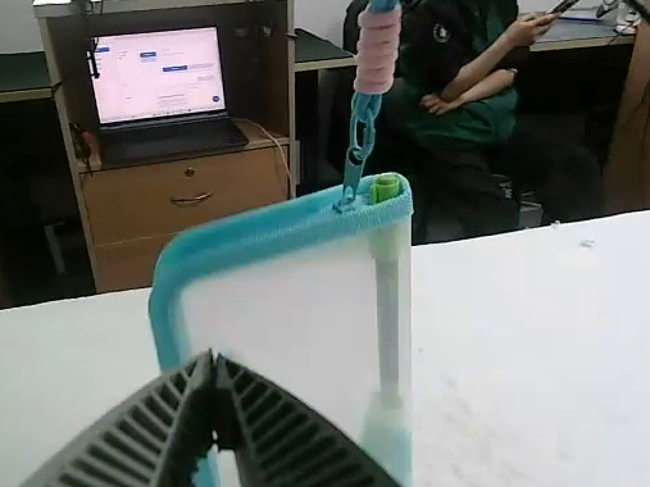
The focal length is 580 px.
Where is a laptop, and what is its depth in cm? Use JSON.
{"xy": [159, 86], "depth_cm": 145.2}
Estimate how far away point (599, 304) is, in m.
0.545
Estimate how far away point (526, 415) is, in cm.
42.5
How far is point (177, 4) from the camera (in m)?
1.274
